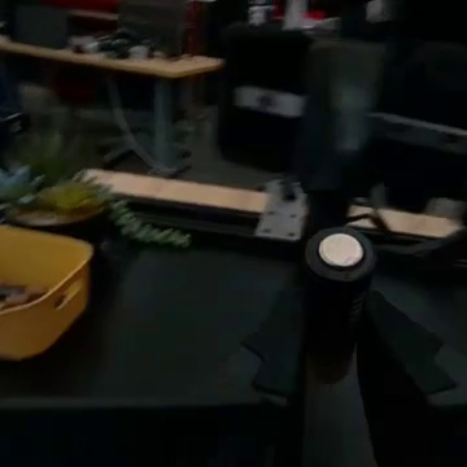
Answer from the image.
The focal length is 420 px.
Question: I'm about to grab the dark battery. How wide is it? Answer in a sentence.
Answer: My estimate is 13 millimetres.

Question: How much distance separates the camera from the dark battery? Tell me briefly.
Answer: Estimated at 82 millimetres.

